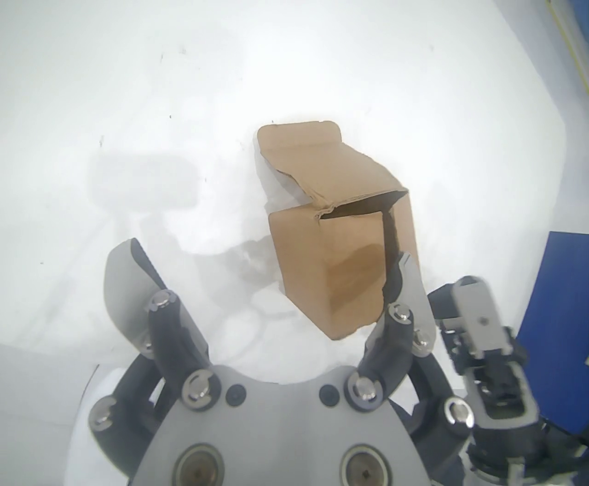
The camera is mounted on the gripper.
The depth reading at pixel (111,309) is 3.1 in.
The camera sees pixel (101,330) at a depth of 6.2 in.
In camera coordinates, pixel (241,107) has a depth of 6.9 in.
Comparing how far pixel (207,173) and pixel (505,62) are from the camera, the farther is pixel (505,62).
